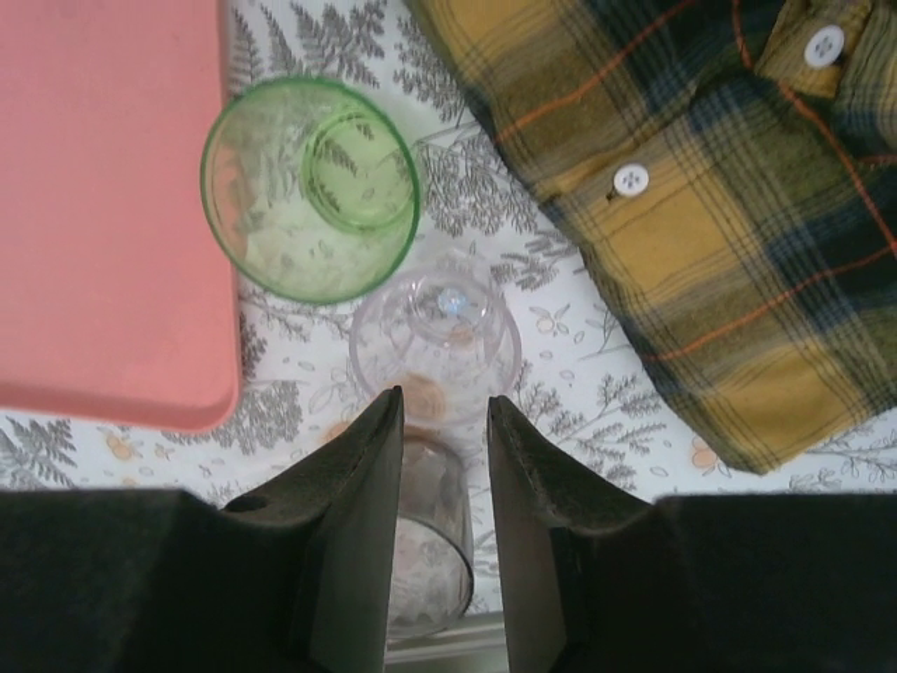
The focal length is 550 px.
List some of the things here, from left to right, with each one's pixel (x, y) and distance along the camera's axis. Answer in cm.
- pink tray: [118, 295], 28.2 cm
- green transparent cup: [309, 188], 25.0 cm
- clear plastic cup: [432, 583], 23.8 cm
- clear plastic cup: [442, 331], 27.2 cm
- plaid shirt: [723, 173], 20.4 cm

